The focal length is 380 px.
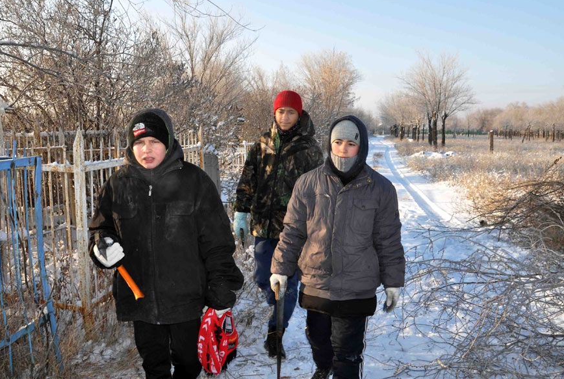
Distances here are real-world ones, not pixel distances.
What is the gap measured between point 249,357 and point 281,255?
1233 mm

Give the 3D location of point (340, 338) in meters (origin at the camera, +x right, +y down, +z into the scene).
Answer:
(0.36, 0.91, 2.34)

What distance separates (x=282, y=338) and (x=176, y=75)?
7487mm

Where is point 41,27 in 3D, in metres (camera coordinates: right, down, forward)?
(-3.90, -2.63, 6.15)

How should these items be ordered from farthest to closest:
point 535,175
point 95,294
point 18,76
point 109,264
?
point 535,175 → point 18,76 → point 95,294 → point 109,264

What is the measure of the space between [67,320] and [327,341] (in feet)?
7.28

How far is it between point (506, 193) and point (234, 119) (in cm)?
796

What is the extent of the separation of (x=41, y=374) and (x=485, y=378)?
9.69ft

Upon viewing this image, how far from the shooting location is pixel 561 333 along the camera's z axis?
313cm

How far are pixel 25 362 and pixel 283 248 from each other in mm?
1898

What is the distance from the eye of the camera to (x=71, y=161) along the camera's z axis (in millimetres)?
6528

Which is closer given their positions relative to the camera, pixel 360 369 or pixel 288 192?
pixel 360 369

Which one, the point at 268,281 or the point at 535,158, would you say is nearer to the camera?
the point at 268,281

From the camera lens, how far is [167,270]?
7.00 ft

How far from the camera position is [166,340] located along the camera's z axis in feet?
7.33

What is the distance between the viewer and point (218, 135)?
1064 cm

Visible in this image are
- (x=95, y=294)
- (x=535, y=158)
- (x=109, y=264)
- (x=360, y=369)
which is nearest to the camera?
(x=109, y=264)

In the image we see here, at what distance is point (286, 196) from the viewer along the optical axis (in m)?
3.14

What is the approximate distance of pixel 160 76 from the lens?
22.7ft

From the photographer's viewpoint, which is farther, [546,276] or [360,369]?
[546,276]

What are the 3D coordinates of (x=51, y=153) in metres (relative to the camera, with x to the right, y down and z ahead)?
(-3.62, -0.57, 5.95)

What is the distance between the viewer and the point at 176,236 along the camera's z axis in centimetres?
214

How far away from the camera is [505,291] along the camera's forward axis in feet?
9.15
